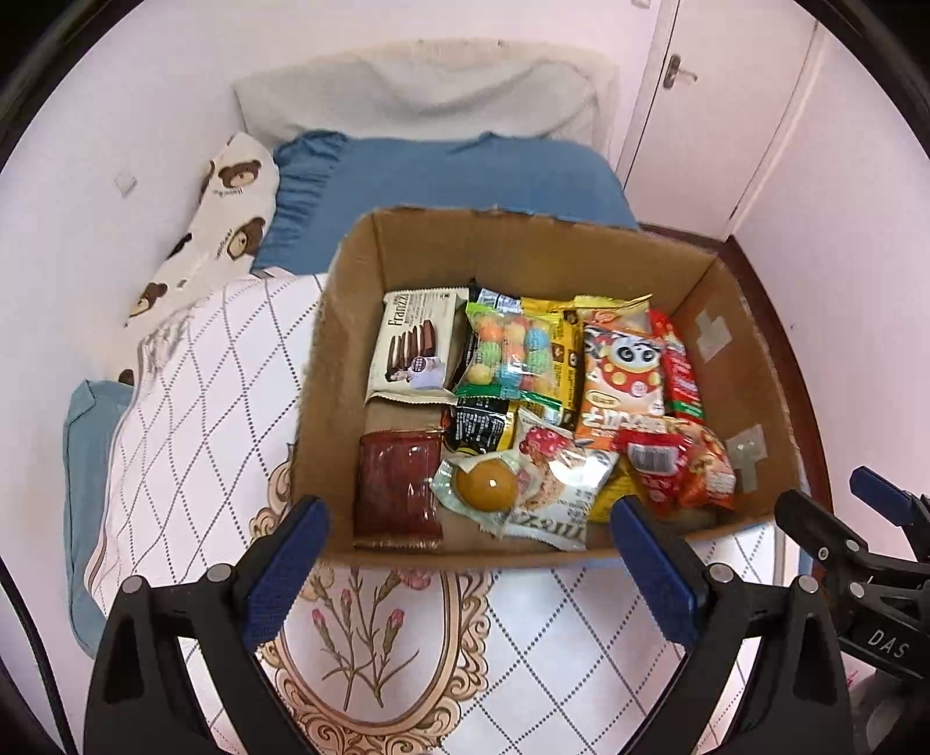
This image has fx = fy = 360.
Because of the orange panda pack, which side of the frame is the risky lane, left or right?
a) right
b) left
a
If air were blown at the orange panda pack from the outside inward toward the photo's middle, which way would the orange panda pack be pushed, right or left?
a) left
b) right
a
